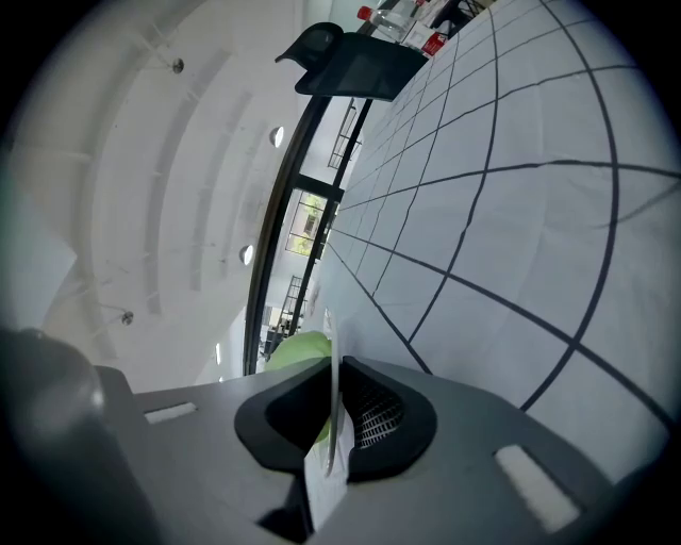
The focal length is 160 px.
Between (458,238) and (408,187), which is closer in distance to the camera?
(458,238)

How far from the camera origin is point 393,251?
14.8cm

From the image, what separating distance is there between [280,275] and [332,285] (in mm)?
5878

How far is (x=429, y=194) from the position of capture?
11.5 cm

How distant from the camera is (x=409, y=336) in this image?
100mm

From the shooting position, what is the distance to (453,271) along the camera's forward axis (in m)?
0.08

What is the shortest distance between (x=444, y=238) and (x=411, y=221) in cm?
4.6

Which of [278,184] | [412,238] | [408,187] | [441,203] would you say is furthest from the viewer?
[278,184]

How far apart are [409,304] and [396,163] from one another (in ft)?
0.63

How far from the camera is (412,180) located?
14.4 cm

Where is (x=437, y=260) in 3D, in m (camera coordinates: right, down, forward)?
(0.062, -0.009, 0.094)

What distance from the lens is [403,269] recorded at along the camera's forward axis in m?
0.13

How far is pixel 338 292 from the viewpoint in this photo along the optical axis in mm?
277

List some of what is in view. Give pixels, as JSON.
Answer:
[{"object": "green vegetable", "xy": [300, 350]}]

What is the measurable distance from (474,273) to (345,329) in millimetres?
166

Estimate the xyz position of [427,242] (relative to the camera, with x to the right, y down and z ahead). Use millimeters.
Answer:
(62, -24, 108)

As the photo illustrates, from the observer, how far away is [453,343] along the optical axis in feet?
0.22

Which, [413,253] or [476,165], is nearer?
[476,165]
